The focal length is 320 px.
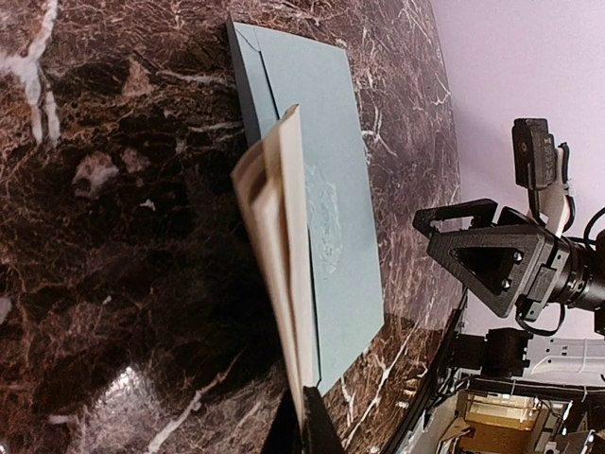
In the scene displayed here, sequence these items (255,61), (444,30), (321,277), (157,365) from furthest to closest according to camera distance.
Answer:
(444,30)
(321,277)
(255,61)
(157,365)

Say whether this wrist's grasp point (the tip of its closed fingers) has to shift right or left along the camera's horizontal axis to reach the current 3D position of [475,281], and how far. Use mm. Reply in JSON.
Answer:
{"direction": "right", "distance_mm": 122}

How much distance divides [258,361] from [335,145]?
13.1cm

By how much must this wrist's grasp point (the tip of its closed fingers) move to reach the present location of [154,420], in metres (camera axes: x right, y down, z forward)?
(-0.057, 0.020, 0.010)

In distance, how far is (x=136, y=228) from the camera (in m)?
0.101

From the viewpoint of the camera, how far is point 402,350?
1.038 feet

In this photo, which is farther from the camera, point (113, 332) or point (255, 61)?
point (255, 61)

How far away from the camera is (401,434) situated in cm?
34.9

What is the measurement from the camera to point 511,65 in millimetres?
490

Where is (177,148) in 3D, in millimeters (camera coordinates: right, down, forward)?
(-44, -30, 113)

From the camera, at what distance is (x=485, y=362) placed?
17.67 inches

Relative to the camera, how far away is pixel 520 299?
7.56 inches

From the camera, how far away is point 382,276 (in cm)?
26.0

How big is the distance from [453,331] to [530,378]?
1.248 feet

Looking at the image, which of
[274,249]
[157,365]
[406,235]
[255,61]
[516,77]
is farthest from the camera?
[516,77]

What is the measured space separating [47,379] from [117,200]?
0.064 m

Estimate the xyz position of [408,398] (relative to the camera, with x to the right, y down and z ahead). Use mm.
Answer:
(145, 216, 355)

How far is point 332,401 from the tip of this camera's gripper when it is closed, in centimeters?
13.4

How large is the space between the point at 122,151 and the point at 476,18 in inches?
28.34

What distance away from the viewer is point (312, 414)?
0.074 metres

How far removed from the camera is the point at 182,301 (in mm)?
116

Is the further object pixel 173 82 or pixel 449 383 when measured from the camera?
pixel 449 383

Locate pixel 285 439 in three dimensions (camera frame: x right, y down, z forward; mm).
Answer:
(-2, 48, 64)

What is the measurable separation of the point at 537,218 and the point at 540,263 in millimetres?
48

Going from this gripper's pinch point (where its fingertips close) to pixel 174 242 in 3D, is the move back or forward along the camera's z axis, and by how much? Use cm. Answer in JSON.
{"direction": "forward", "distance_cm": 2.1}

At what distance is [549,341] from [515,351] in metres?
0.062
